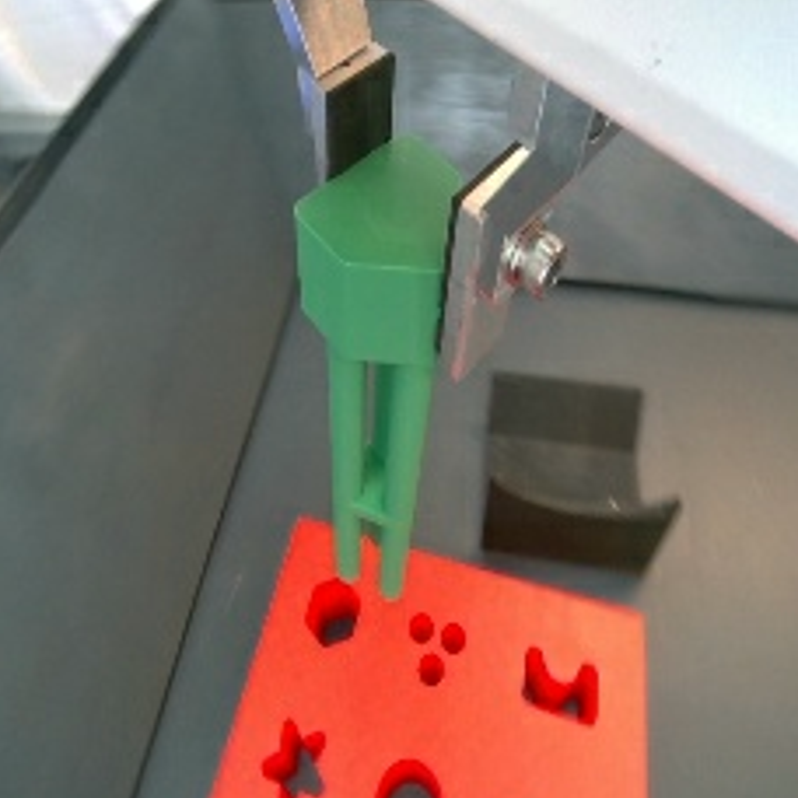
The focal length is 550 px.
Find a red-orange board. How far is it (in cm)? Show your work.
Position in the image: (519, 708)
Opposite edges: (250, 679), (642, 679)
Size in pixels = 642 − 250 = 392 px
True size ≈ 23.3 cm
Depth = focal length × true size ÷ size in pixels = 550 × 23.3 ÷ 392 = 32.7 cm
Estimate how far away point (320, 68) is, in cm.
12.9
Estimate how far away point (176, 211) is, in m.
0.48
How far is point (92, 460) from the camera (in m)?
0.38
